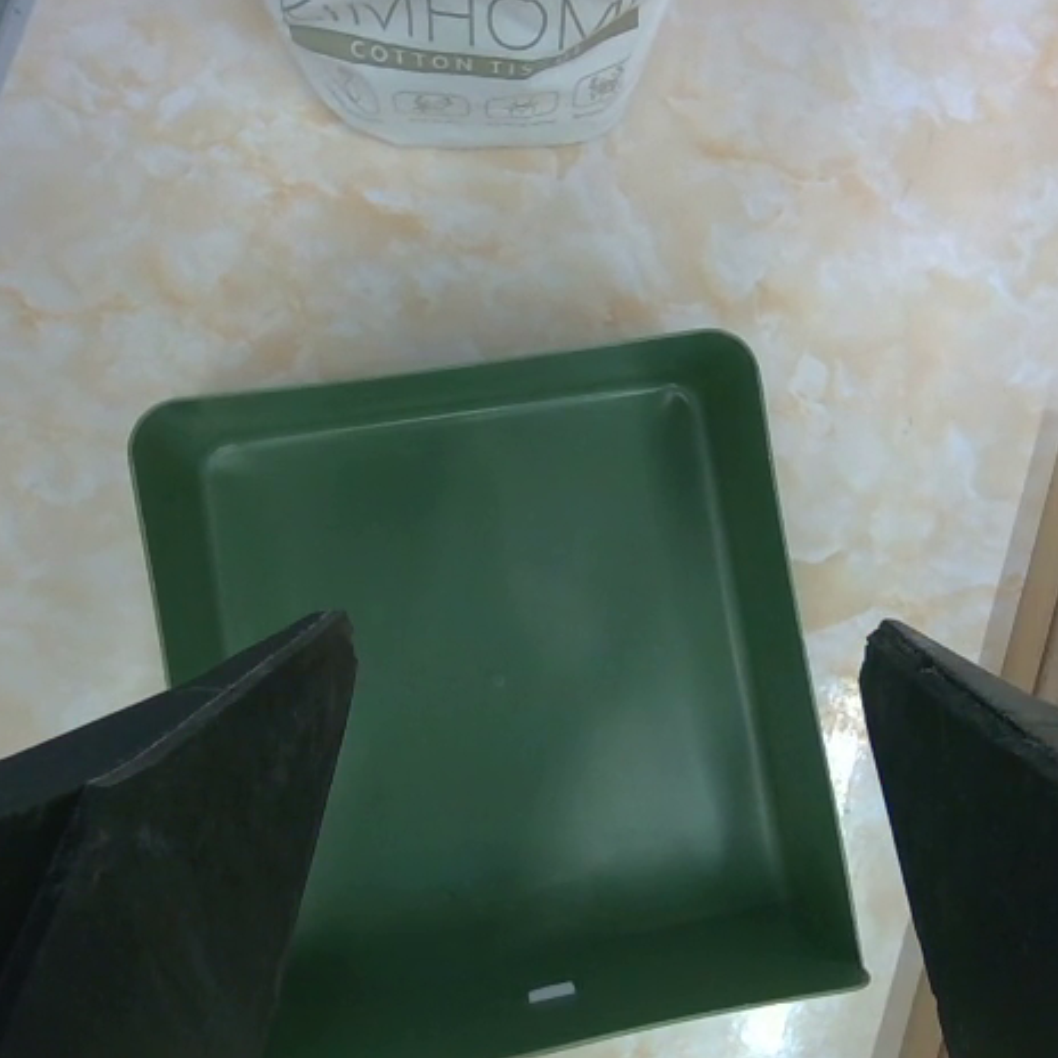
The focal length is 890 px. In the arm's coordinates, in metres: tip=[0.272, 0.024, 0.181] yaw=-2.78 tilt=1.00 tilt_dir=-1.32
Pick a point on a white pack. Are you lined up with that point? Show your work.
White pack: at (509, 62)
Going straight down, the gripper lands at: (535, 640)
Error right in the picture ~ -0.013 m
Error up in the picture ~ 0.170 m
Picture right, in the arm's axes = (cos(yaw), sin(yaw)) = (cos(-2.78), sin(-2.78)) = (-0.935, -0.354)
Picture up, in the arm's axes = (-sin(yaw), cos(yaw)) = (0.354, -0.935)
Move = error right * picture right + error up * picture up = -0.013 * (-0.935, -0.354) + 0.170 * (0.354, -0.935) = (0.072, -0.154) m
Goal = tip + move = (0.272, 0.024) + (0.072, -0.154) = (0.344, -0.130) m
Distance to move = sqrt(0.072**2 + (-0.154)**2) = 0.170 m
Lined up (within 0.02 m)? 0.170 >= 0.02, so no
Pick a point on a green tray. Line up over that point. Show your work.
Green tray: at (580, 812)
Going straight down, the gripper lands at: (535, 640)
Error right in the picture ~ 0.016 m
Error up in the picture ~ -0.060 m
Picture right, in the arm's axes = (cos(yaw), sin(yaw)) = (cos(-2.78), sin(-2.78)) = (-0.935, -0.354)
Picture up, in the arm's axes = (-sin(yaw), cos(yaw)) = (0.354, -0.935)
Move = error right * picture right + error up * picture up = 0.016 * (-0.935, -0.354) + (-0.060) * (0.354, -0.935) = (-0.036, 0.050) m
Goal = tip + move = (0.272, 0.024) + (-0.036, 0.050) = (0.236, 0.074) m
Distance to move = sqrt((-0.036)**2 + 0.050**2) = 0.062 m
Lined up to begin with (within 0.02 m)? 0.062 >= 0.02, so no
